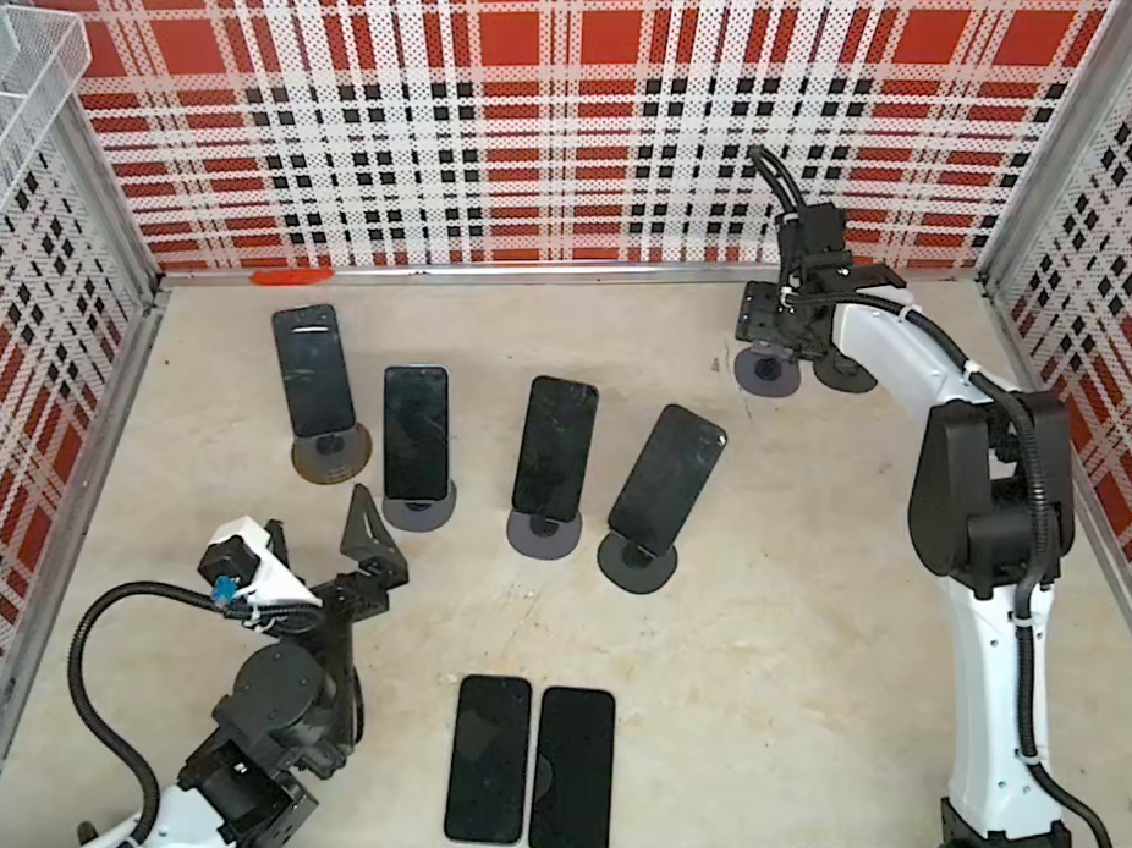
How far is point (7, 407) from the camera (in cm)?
96.4
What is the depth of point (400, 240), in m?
1.265
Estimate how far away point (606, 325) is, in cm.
118.2
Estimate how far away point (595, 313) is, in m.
1.220
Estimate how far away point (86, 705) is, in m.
0.647
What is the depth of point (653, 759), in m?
0.848
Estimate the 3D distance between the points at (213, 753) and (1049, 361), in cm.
107.7
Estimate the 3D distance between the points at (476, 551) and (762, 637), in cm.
31.2
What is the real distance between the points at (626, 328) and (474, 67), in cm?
38.2
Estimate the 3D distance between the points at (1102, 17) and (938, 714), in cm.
76.2
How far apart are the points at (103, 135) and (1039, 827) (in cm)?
117.4
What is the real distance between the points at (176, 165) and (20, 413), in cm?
36.0
